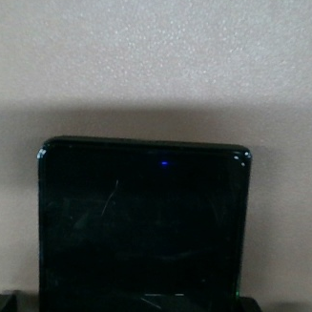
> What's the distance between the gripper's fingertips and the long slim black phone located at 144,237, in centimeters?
Close to 5.8 cm.
